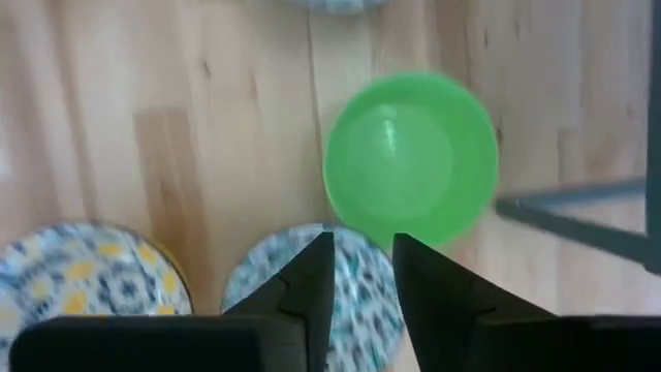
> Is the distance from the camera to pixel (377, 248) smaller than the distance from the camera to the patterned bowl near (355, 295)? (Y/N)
Y
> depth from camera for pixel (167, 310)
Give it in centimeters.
It's roughly 22.6 centimeters from the lens.
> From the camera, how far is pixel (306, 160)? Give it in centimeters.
Its depth is about 25.7 centimeters.
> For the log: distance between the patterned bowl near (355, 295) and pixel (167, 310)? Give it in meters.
They're about 0.131 meters apart.
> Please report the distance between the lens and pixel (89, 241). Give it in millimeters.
I'd estimate 199 millimeters.
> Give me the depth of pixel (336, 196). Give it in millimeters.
Estimated at 225 millimeters.
